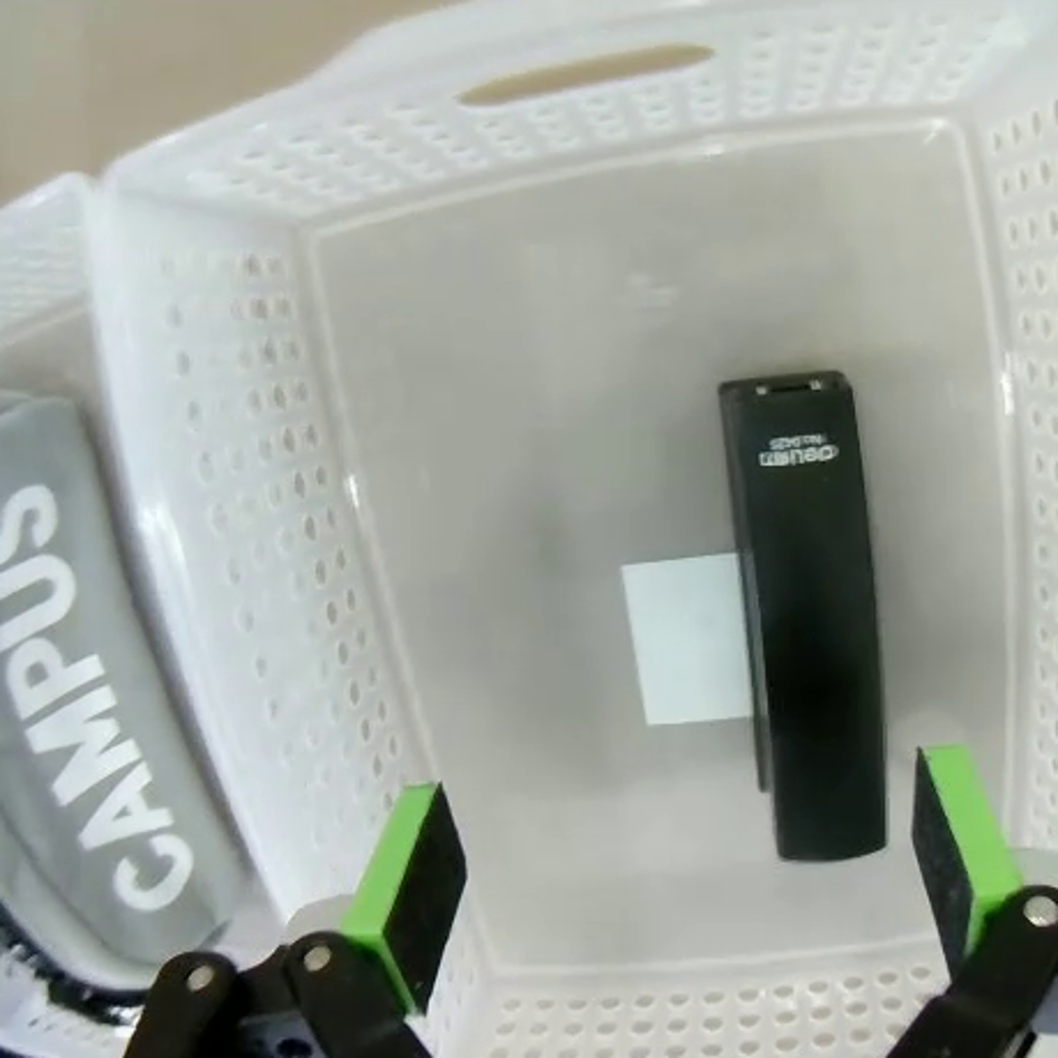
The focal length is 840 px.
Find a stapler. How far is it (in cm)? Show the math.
Position in the image: (800, 611)
Endpoints: (746, 624), (877, 611)
Size in the image = sqrt((877 - 746)^2 + (624 - 611)^2) = 132 px
Actual size ≈ 3.0 cm
Depth = focal length * actual size / size in the image = 840 * 3.0 / 132 = 19.1 cm
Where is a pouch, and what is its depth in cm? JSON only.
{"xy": [56, 681], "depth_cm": 22.1}
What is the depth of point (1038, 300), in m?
0.177
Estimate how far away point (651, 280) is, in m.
0.209
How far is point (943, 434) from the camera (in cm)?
21.0
